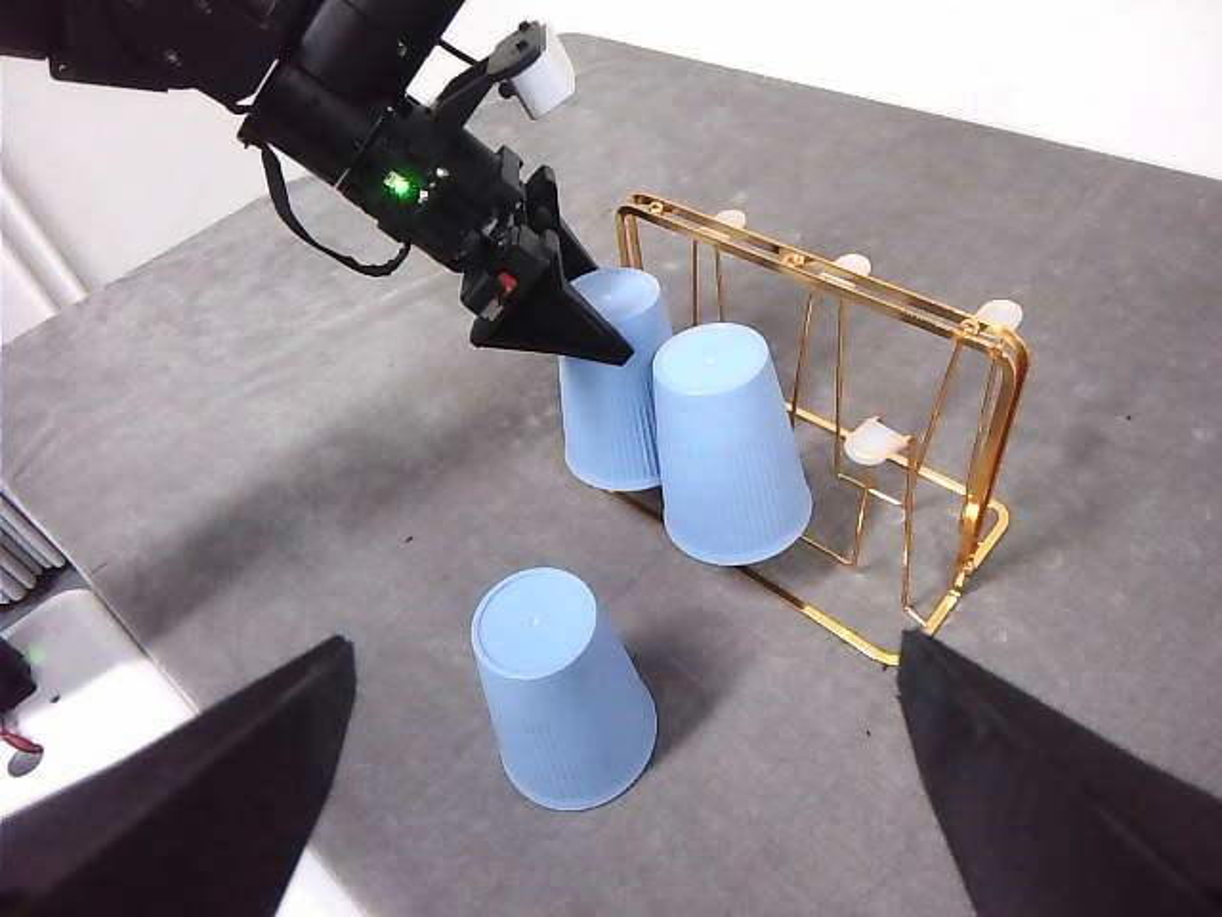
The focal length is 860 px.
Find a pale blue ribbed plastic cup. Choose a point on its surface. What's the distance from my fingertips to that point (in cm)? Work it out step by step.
Where the fingertips would meet: at (633, 662), depth ≈ 12.3 cm
Pale blue ribbed plastic cup: at (569, 705), depth ≈ 36.7 cm
Ahead = object depth - fingertip depth = 36.7 - 12.3 = 24.4 cm
Right of the fingertips ≈ -2.5 cm
Down from the fingertips ≈ 7.7 cm
Distance = √(ahead² + right² + down²) = √(24.4² + (-2.5)² + 7.7²) = 25.7 cm
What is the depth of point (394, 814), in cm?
43.7
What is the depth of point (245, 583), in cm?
55.0
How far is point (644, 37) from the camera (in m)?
0.981
